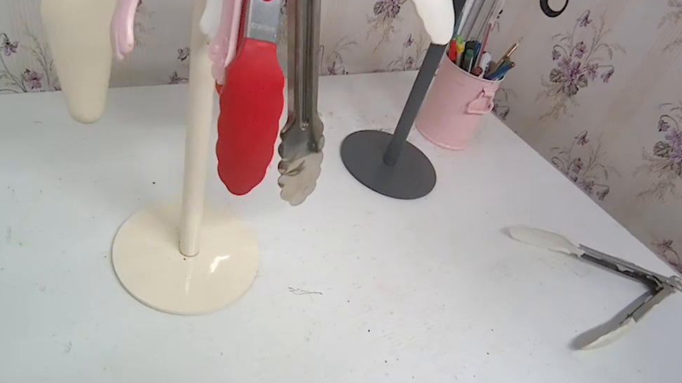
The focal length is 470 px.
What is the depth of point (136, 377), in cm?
37.3
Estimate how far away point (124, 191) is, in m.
0.503
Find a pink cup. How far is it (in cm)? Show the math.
Position in the image: (460, 101)
Edge pixels: (437, 145), (471, 75)
Apparent size = √((471 − 437)² + (145 − 75)²) = 78 px
Real size ≈ 11.0 cm
Depth = focal length × real size ÷ apparent size = 470 × 11.0 ÷ 78 = 66.3 cm
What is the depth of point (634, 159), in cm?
77.6
